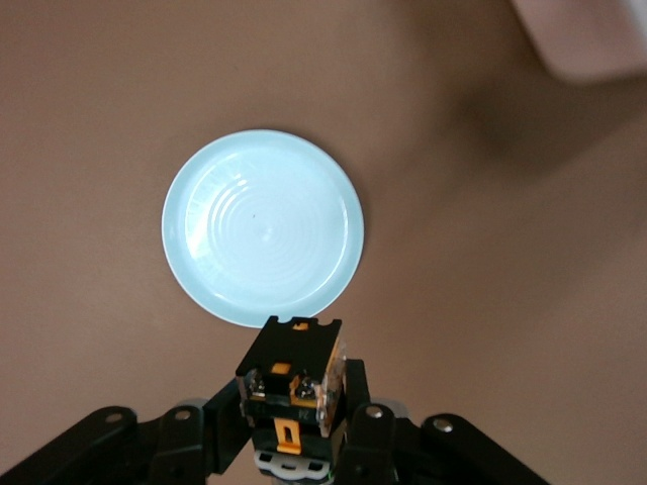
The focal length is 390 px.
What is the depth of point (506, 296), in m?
0.41
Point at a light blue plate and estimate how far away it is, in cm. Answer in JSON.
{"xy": [264, 222], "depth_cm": 37.2}
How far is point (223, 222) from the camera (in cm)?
36.9
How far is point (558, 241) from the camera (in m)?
0.40
